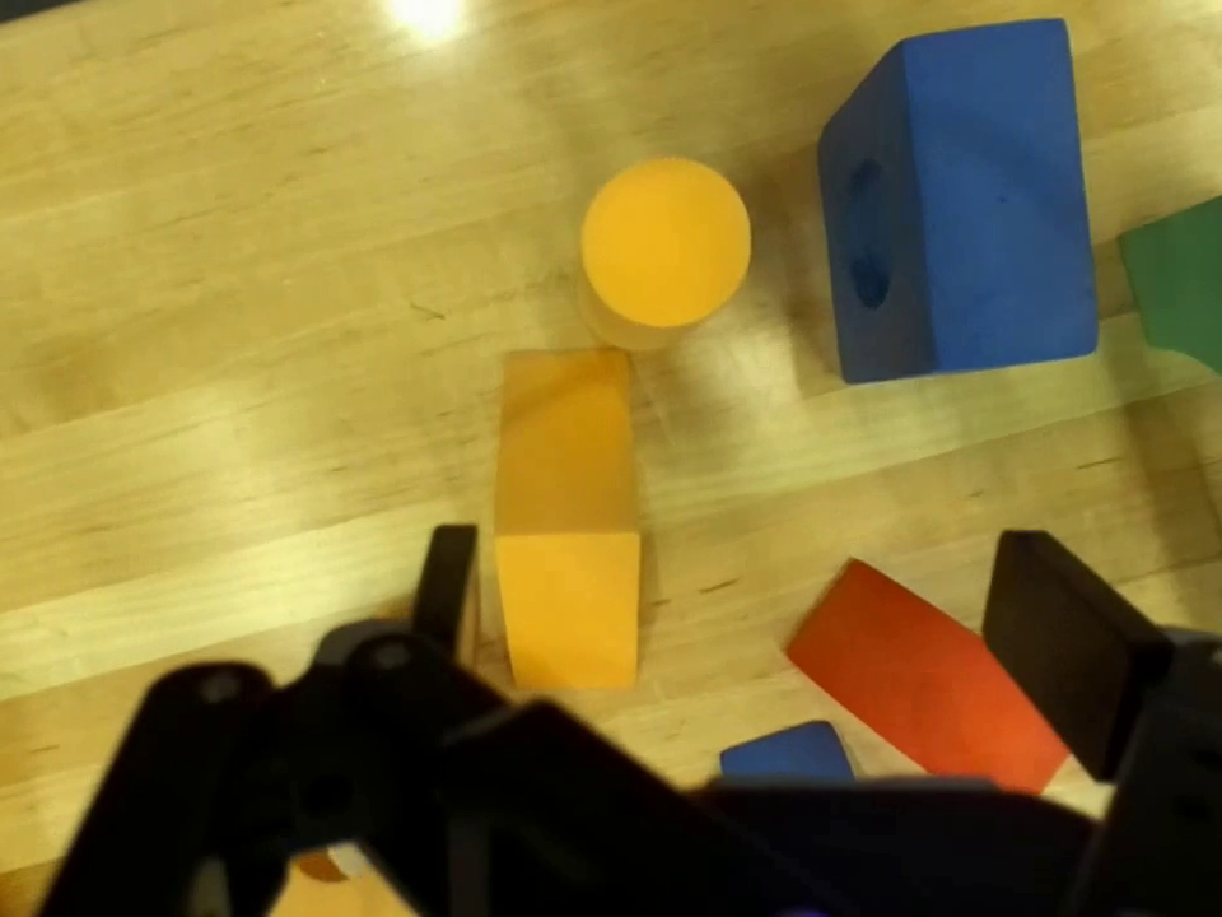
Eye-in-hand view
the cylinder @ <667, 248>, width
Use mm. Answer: Probably around 38 mm.
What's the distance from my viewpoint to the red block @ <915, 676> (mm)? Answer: It's roughly 247 mm from the lens.
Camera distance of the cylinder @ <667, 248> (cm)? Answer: 20.8 cm or so.
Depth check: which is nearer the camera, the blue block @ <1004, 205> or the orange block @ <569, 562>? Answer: The blue block is nearer the lens.
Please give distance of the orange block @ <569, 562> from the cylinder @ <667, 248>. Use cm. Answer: roughly 8.4 cm
